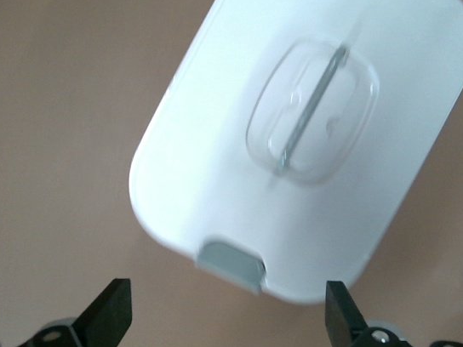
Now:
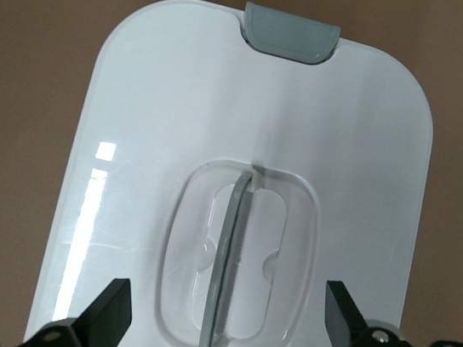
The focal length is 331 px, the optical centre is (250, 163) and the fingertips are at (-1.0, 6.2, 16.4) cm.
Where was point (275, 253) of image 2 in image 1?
[337, 118]
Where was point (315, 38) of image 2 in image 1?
out of view
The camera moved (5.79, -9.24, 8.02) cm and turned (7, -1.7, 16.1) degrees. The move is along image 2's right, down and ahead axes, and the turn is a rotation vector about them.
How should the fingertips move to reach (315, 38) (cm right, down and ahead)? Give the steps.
Same point in image 1: out of view, so can't triangulate
Depth ≈ 22.9 cm
Right of the camera = (x - centre x) × depth / focal length = (315 - 250) × 22.9 / 331 = 4.5 cm
Down from the camera = (y - centre y) × depth / focal length = (38 - 163) × 22.9 / 331 = -8.6 cm
From the fingertips = (right, down, depth) - fingertips = (4.5, -8.6, 22.9) - (-1.0, 6.2, 16.4) = (5.5, -14.8, 6.5) cm
Between the fingers? no
